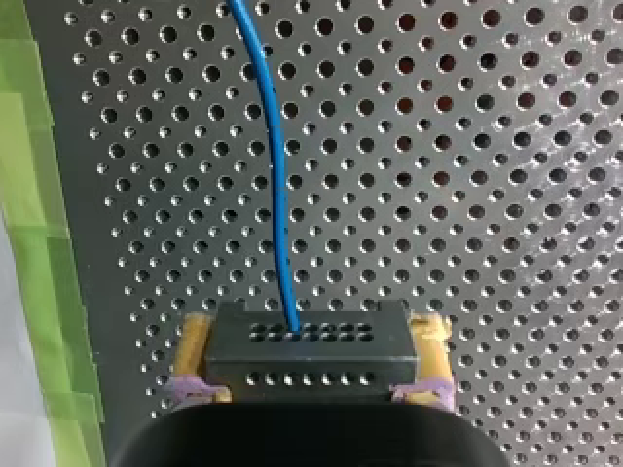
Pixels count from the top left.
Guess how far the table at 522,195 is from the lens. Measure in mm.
About 317 mm
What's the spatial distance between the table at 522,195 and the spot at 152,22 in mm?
About 210 mm
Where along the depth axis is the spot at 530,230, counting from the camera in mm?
About 330 mm
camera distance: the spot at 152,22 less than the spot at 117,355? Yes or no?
Yes
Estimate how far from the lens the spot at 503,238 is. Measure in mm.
About 331 mm
